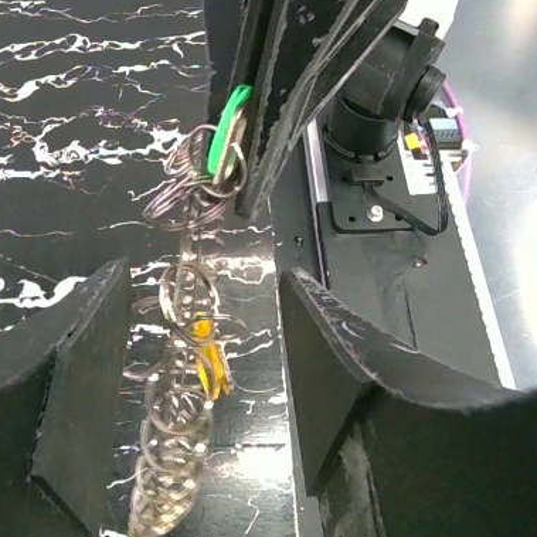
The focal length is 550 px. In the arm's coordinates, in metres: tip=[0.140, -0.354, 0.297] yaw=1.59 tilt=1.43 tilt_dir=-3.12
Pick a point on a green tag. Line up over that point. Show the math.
Green tag: at (240, 95)
Where the gripper would land: (216, 451)
Gap right in the picture ≈ 0.007 m
Gap up in the picture ≈ 0.024 m
Picture right, in the arm's axes = (cos(yaw), sin(yaw)) = (cos(1.59), sin(1.59)) = (-0.019, 1.000)
Picture up, in the arm's axes = (-sin(yaw), cos(yaw)) = (-1.000, -0.019)
Move = gap right × picture right + gap up × picture up = 0.007 × (-0.019, 1.000) + 0.024 × (-1.000, -0.019) = (-0.024, 0.007) m
Goal = tip + move = (0.140, -0.354) + (-0.024, 0.007) = (0.116, -0.347) m
Distance to move = √((-0.024)² + 0.007²) = 0.025 m
Lined up already (within 0.02 m)? 0.025 ≥ 0.02, so no
